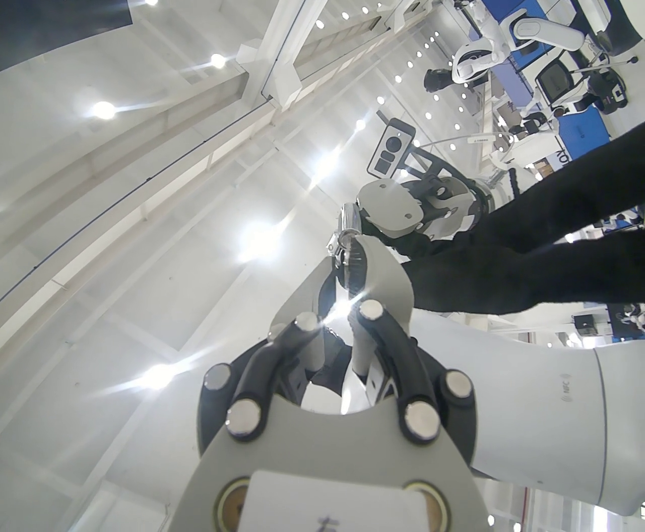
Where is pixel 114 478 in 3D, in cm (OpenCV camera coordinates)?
(-219.2, 251.7, 237.3)

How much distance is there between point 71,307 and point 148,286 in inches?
30.07

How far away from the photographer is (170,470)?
99.52 inches

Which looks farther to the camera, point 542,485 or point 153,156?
point 153,156

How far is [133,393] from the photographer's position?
8.528ft

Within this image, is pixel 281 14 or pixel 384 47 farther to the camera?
pixel 384 47

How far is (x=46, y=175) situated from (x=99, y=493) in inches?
133.63

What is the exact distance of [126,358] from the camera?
259.8 centimetres

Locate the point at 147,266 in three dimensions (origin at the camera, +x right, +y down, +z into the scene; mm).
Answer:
(-2007, 172, 2901)

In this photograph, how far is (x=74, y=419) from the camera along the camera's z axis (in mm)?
2282

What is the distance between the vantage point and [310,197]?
155.92 inches

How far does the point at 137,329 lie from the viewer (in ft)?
8.90

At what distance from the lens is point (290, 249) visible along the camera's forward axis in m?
3.67

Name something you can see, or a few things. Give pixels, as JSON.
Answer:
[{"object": "small silver key", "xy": [338, 245]}]

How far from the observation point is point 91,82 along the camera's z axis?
101.51 inches

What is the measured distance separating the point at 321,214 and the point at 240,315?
6.423 feet

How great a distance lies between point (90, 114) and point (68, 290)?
1.94 m
